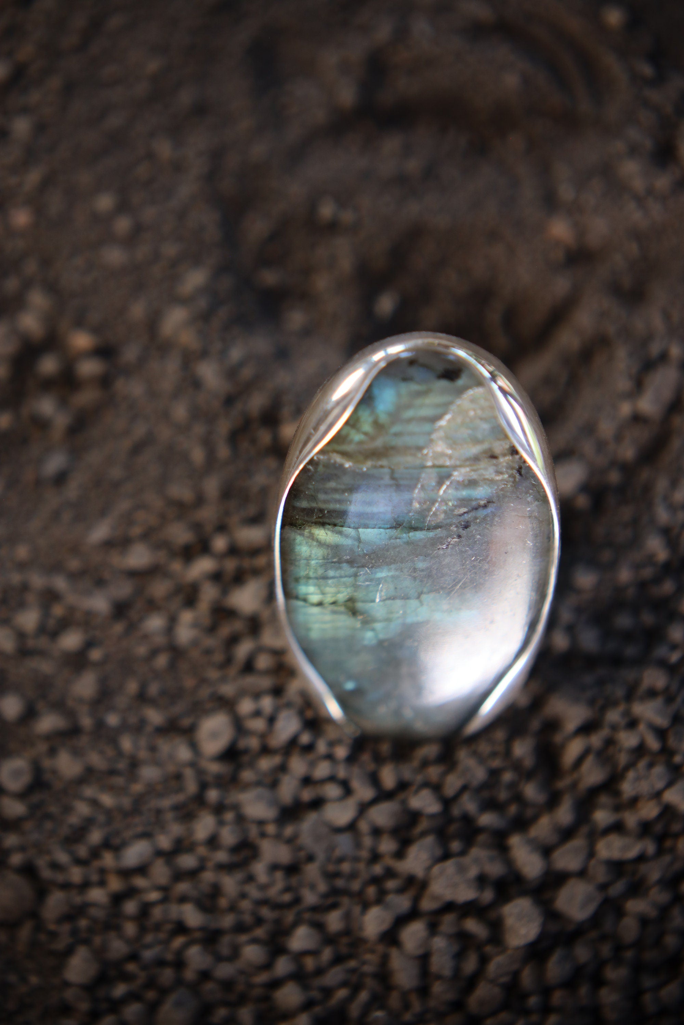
Wider than 1 cm? I mean the bezel setting.
yes
the silver ring, width
(Unit: centimetres) Number only.
2.1
Sanity check: how long is the bezel setting really (centimetres)? Number only.
3.0
Estimate how far from the lens the silver ring is. (Unit: centimetres) Number only.
8.3
Longest visible extent of the silver ring (centimetres)? Number only.
3.0
Distance from the silver ring at <418, 538> to the bezel setting at <514, 427> (centimetres)? Number only.
1.1
Give the depth of the bezel setting relative to the camera. (Unit: centimetres) Number only.
8.1
